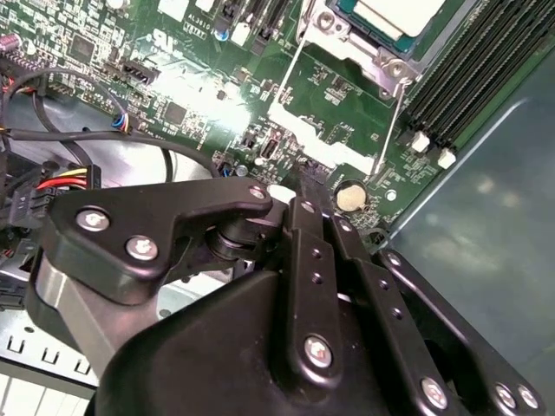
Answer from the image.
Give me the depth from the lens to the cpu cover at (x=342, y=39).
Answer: 178 millimeters
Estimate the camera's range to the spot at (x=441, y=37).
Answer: 180 millimeters
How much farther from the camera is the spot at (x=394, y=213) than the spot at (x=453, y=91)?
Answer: 47 millimeters
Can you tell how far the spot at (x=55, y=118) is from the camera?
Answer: 221 millimeters
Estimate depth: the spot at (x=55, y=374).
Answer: 205 millimeters
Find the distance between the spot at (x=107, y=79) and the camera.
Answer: 196 millimeters
